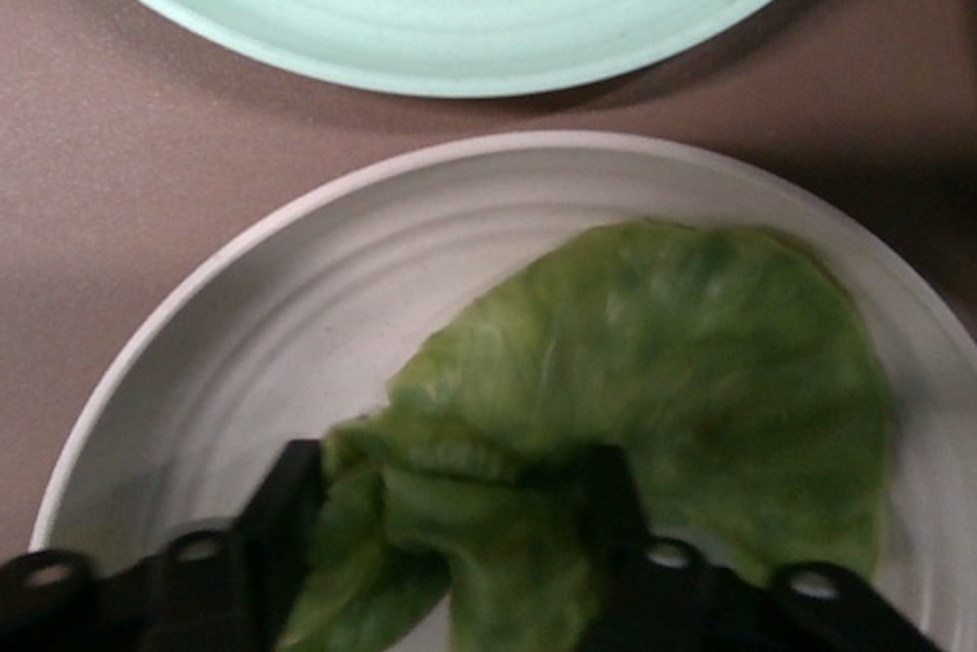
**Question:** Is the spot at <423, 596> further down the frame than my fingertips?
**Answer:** Yes

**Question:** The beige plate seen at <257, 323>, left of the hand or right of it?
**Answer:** Left

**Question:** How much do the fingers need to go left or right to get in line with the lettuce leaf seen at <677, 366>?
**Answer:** Right 0.043 meters

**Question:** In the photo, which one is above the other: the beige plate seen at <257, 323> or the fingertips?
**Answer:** The beige plate seen at <257, 323>

